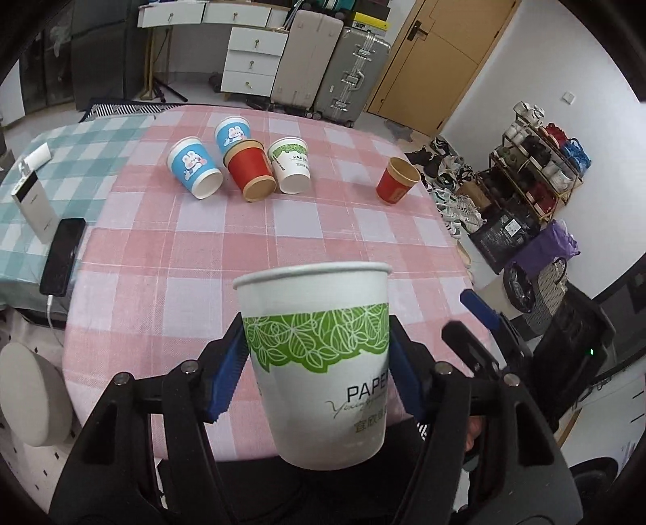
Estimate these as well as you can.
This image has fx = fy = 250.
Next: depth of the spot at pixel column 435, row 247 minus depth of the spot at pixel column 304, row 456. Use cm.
41.3 cm
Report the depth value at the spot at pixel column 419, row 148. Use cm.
205.4 cm
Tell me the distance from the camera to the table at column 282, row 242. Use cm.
37.0 cm
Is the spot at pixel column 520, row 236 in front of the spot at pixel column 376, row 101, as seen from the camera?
Yep
